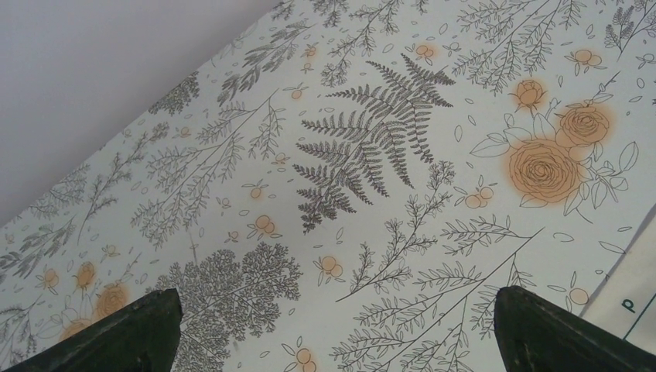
Question: The spot at (630,162) or the spot at (127,189): which one is farther away from the camera?
Answer: The spot at (127,189)

Question: The spot at (145,105) or the spot at (339,238): which one is farther away from the camera?
Answer: The spot at (145,105)

Question: The spot at (547,22) or the spot at (29,152): which one is farther away from the camera?
Answer: The spot at (29,152)

Question: In this picture, how far from the camera is the spot at (259,96)? A rough figure will do.
Answer: 287 mm

Question: Estimate the real-world distance between the spot at (127,189) and the spot at (339,238). A rough figure will do.
Answer: 198 mm

